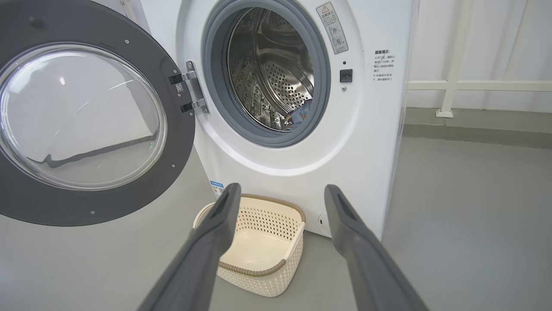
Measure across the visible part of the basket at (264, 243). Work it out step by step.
Real size ≈ 21.9 cm
Edges: (248, 291), (280, 200)
Size in pixels = √((280 - 248)² + (291 - 200)²) = 96 px
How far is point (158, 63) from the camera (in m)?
0.458
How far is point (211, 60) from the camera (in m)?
0.488
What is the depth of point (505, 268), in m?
0.430
